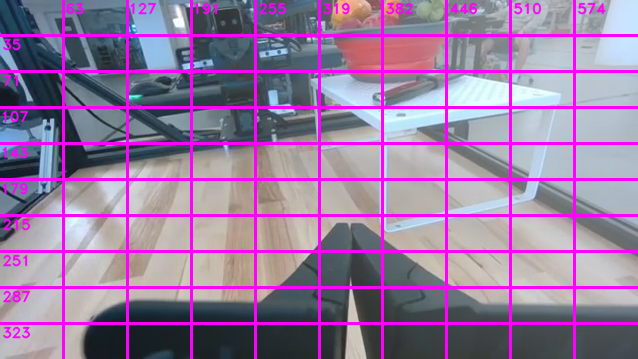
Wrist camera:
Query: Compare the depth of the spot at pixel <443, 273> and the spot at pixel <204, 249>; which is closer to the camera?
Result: spot at pixel <443, 273>
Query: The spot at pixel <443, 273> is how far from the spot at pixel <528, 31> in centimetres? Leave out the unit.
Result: 427.4
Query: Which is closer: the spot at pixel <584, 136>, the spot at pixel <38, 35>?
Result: spot at pixel <38, 35>
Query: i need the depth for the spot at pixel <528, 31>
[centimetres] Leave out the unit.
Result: 354.3
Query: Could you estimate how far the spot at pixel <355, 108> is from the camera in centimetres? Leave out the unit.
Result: 38.8
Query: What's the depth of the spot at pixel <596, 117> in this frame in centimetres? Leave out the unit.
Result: 317.8
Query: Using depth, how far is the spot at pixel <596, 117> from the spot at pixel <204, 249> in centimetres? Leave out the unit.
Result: 407.7
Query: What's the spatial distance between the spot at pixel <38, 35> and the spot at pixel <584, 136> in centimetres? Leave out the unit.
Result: 357.7
